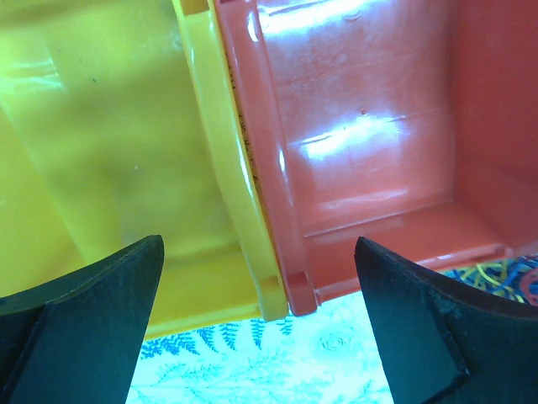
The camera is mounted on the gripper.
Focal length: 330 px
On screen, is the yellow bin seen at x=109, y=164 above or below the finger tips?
Above.
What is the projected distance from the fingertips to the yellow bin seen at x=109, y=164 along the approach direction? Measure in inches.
1.6 inches.
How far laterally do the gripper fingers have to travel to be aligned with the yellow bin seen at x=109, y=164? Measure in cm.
7.7 centimetres to the left.
